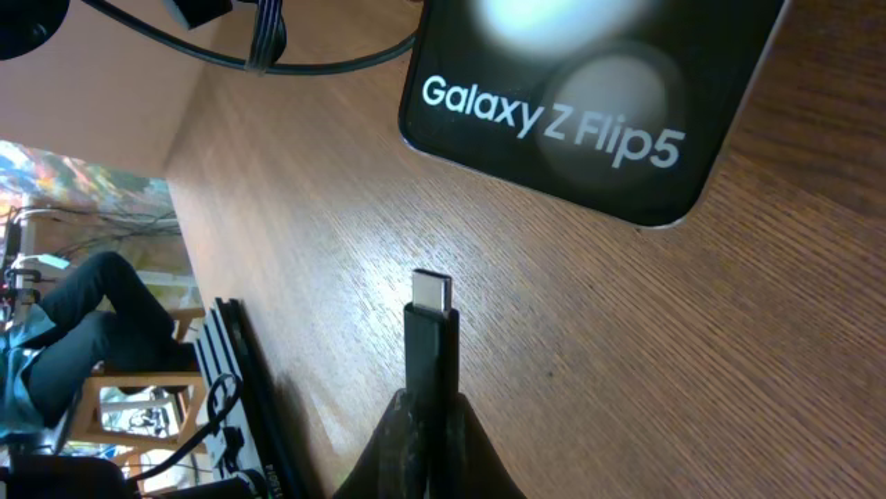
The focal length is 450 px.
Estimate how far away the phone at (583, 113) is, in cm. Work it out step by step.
Physical size ≈ 7.1 cm
Opposite edges: (400, 113), (737, 113)
Size in the image = 737 - 400 = 337 px
Depth = focal length * physical size / size in the image = 450 * 7.1 / 337 = 9.5 cm
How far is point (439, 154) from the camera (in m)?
0.11
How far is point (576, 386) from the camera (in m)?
0.20
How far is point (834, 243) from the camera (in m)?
0.14
